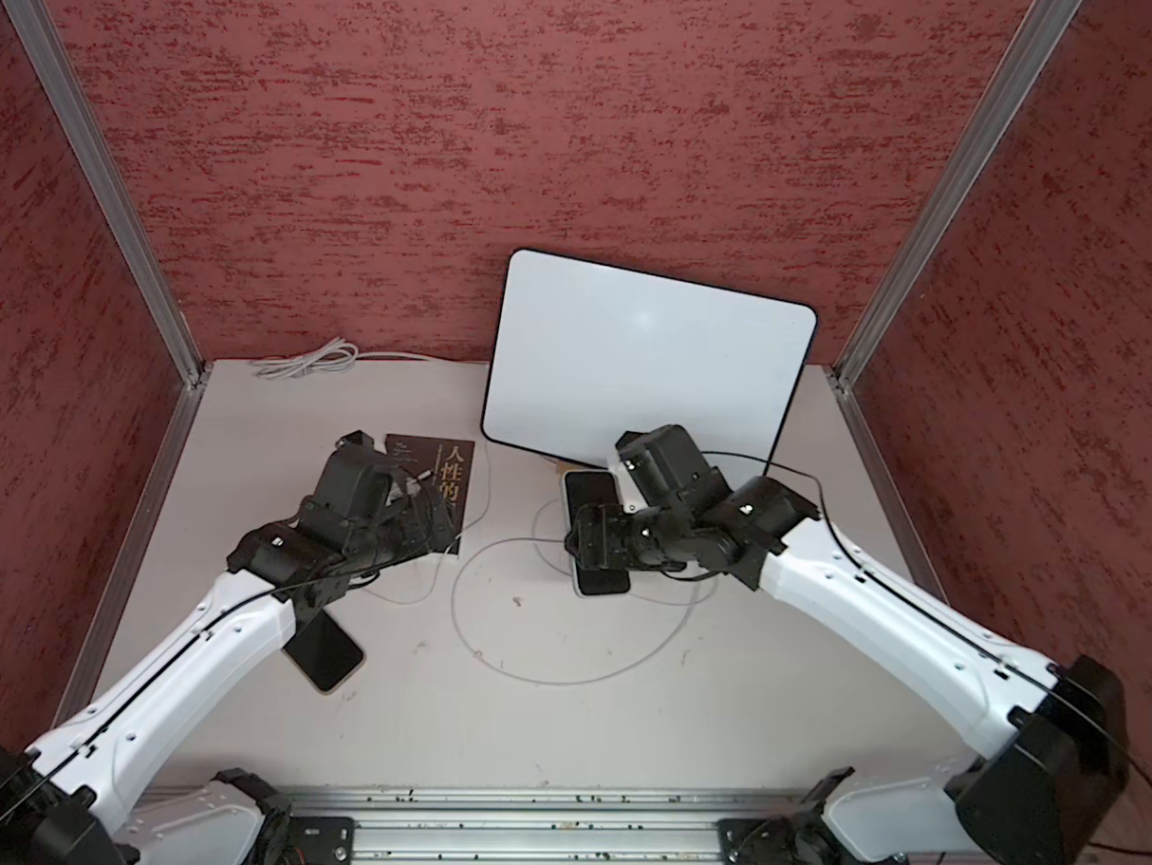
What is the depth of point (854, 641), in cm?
50.3
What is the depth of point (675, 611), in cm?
93.7
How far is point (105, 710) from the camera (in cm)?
44.0
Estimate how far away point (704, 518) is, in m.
0.561
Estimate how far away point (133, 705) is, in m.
0.444
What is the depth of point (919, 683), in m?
0.469
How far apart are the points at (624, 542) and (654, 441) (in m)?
0.143
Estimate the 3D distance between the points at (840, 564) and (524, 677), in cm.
48.6
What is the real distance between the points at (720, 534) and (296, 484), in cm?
70.3
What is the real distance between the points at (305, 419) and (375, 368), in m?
0.156
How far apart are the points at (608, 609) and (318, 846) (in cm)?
44.5
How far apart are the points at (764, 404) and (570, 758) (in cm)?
53.8
